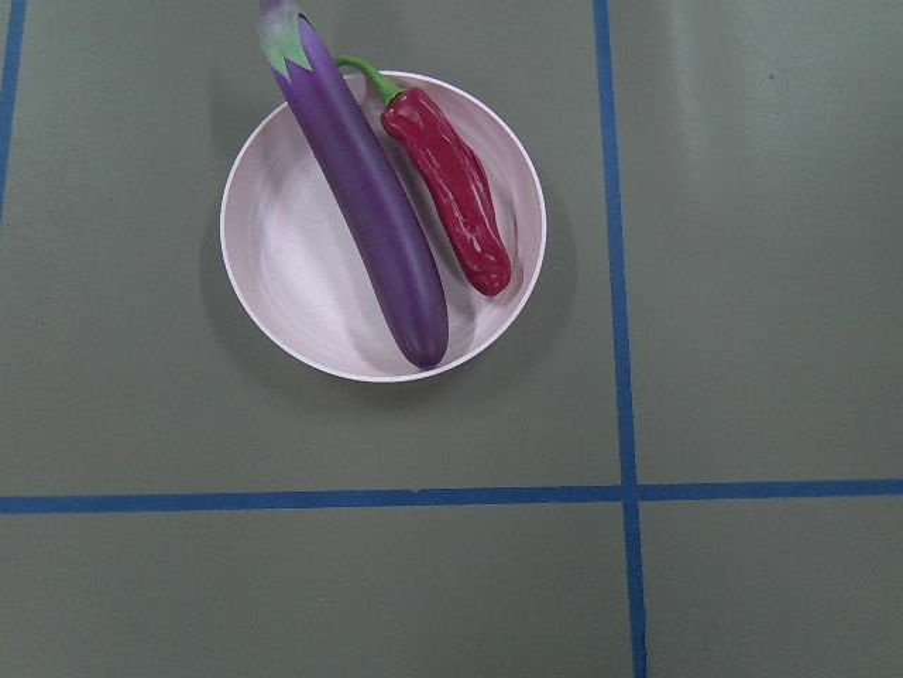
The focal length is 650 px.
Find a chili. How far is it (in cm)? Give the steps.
Pixel: (452, 191)
Opposite edges: (388, 76), (510, 280)
Span in the image = sqrt((510 - 388)^2 + (280 - 76)^2) = 238 px
Actual span ≈ 14.9 cm
Distance from the camera = focal length * actual span / span in the image = 650 * 14.9 / 238 = 40.7 cm
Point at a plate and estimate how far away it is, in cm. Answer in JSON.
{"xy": [304, 283], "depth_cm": 41.6}
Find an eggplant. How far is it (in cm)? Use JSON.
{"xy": [374, 212], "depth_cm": 38.6}
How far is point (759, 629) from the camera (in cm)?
40.0
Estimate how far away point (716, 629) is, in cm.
39.9
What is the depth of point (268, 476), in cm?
40.2
